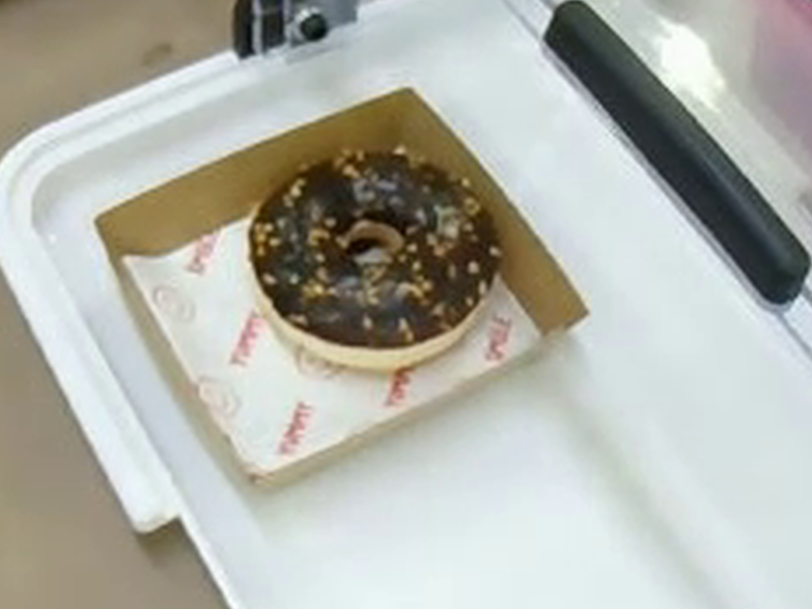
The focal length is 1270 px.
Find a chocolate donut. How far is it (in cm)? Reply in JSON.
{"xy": [372, 250], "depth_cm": 47.7}
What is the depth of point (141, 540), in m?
0.44
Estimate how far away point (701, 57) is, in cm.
32.2
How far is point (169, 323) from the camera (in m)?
0.48
